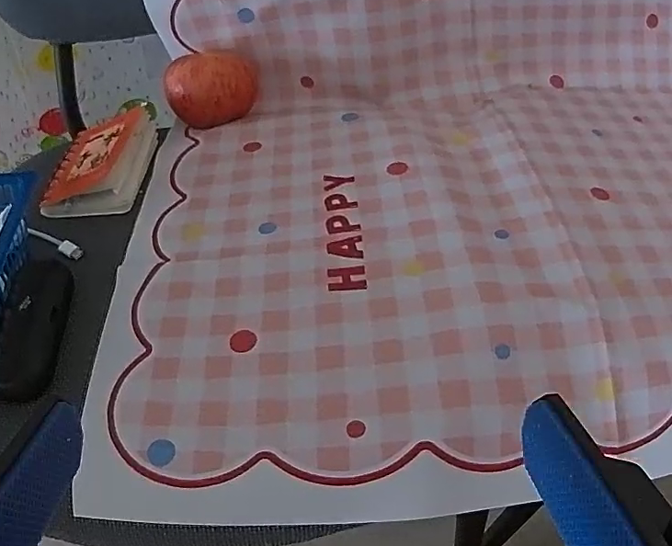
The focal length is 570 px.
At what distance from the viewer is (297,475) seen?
0.838 feet

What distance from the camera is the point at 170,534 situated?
9.91 inches

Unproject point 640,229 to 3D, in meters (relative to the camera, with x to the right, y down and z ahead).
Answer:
(0.208, -0.027, 0.346)

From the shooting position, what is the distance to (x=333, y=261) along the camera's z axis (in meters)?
0.342

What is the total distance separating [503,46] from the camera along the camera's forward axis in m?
0.490

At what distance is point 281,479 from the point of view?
25.5cm

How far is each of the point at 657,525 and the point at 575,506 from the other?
0.020 meters

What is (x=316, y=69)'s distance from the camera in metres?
0.493

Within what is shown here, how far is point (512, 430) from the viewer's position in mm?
266

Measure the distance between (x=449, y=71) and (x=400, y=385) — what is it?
0.341m

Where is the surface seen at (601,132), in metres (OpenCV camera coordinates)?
(0.228, -0.116, 0.435)

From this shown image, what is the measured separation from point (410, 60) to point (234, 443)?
0.373 metres

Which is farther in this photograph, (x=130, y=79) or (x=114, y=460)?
(x=130, y=79)

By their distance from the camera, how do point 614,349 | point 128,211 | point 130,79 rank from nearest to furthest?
point 614,349, point 128,211, point 130,79

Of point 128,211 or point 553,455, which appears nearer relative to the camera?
point 553,455

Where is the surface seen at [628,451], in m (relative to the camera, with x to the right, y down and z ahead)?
(0.158, 0.097, 0.266)

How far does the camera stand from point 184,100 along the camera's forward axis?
452mm

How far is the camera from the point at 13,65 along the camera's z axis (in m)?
0.565

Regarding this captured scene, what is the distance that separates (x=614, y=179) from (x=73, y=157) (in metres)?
0.434

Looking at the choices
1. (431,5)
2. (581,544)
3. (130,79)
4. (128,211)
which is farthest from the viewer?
(130,79)

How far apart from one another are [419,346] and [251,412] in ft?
0.304

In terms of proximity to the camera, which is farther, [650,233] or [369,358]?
[650,233]

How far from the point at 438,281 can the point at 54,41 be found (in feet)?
1.339
